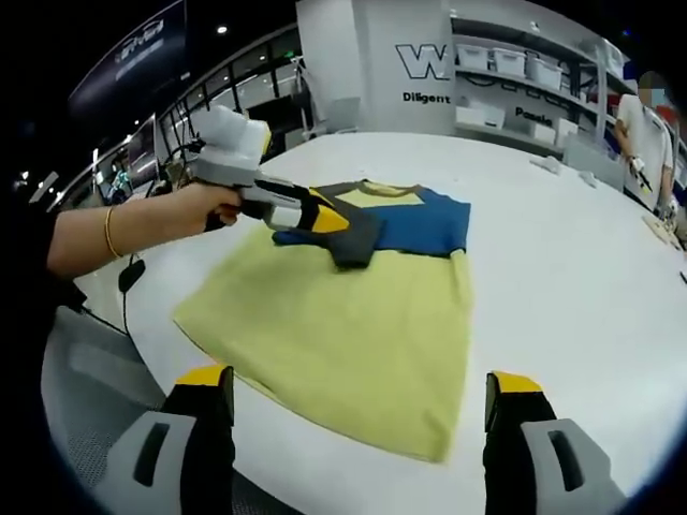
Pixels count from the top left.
camera to the T-shirt at (366, 312) distance pls
In cm, please. No need to be exact. Answer in JSON.
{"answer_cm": 23}
ok so point (425, 368) and point (277, 323), which one is further away from the camera in this shot
Answer in JSON.
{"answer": "point (277, 323)"}
From the camera, how far is point (526, 330)? In cm, please. No need to be exact. Answer in JSON.
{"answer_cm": 18}
How far does point (526, 330) sit from the T-shirt at (366, 312)? In cm, please. No need to be exact. Answer in JSON.
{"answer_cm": 18}
Which has the larger distance to the camera, point (335, 445) or point (367, 86)? Answer in JSON.
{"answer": "point (367, 86)"}
Depth to point (318, 238), please. In cm, please. No need to be exact. Answer in JSON.
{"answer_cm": 33}
